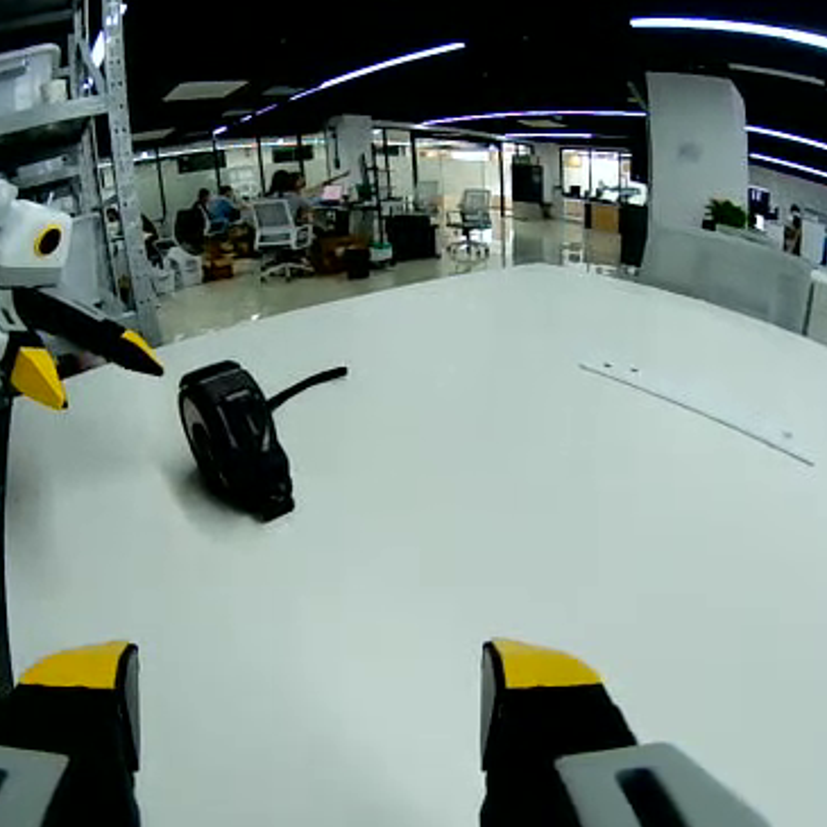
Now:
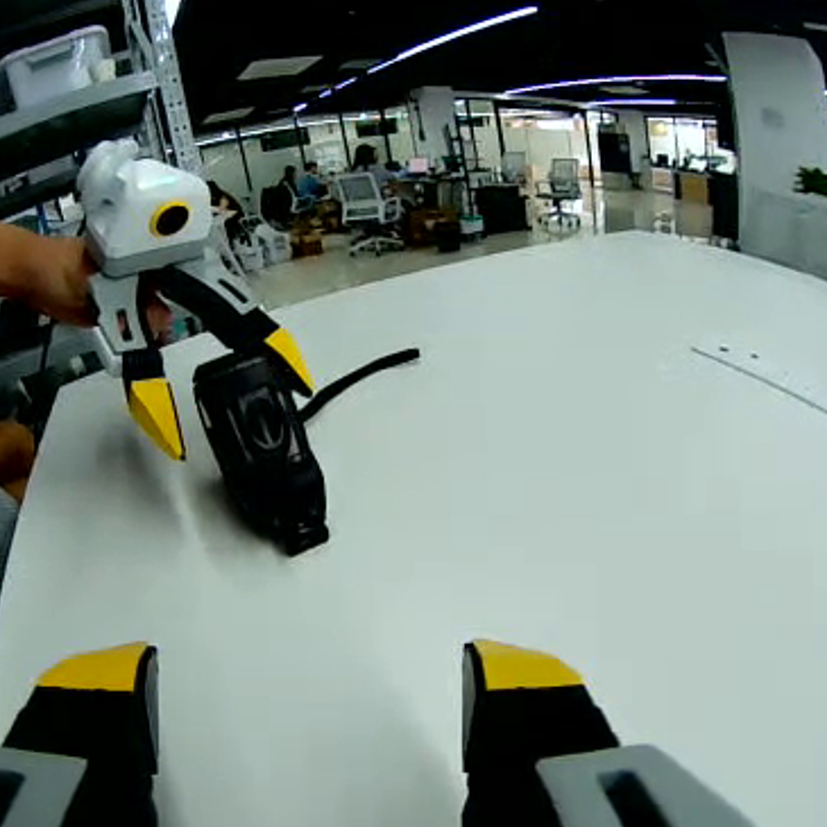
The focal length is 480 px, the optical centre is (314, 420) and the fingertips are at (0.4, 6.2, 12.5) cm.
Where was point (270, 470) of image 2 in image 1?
[249, 454]
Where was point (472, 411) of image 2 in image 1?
[397, 418]
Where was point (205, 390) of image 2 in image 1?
[194, 393]
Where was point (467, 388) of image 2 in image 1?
[397, 403]
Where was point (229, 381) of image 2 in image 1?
[217, 385]
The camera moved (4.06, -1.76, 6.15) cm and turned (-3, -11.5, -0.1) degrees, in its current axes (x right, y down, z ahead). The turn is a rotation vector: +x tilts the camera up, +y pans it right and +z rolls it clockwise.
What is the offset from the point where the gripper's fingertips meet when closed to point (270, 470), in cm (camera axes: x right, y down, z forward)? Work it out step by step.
Match in image 1: (249, 454)
Lens distortion: small
With the camera's turn undone = (249, 454) rotated by (3, 11.5, 0.1) degrees = (346, 429)
Shift in x = 346 - 270 = 76 px
Pixels from centre = 346 - 314 = 32 px
Depth = (focal length × move right - pixels from centre × move ahead) / shift = (480 × 4.06 - 32 × 6.15) / 76 = (1948.8 - 196.8) / 76 = 1752 / 76 = 23.1 cm
Right of the camera = (x - centre x) × depth / focal length = (270 - 314) × 23.1 / 480 = -2.1 cm
Down from the camera = (y - centre y) × depth / focal length = (470 - 420) × 23.1 / 480 = 2.4 cm
From the fingertips = (right, down, depth) - fingertips = (-2.1, 2.4, 23.1) - (0.4, 6.2, 12.5) = (-2.5, -3.8, 10.6) cm
Between the fingers? no
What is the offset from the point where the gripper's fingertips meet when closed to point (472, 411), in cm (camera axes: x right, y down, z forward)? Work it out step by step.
Match in image 1: (397, 418)
Lens distortion: too large to triangulate
Estimated depth ≈ 32.2 cm
Right of the camera ≈ 11.0 cm
Down from the camera ≈ -0.7 cm
From the fingertips = (right, down, depth) - fingertips = (11.0, -0.7, 32.2) - (0.4, 6.2, 12.5) = (10.6, -6.9, 19.7) cm
Between the fingers? no
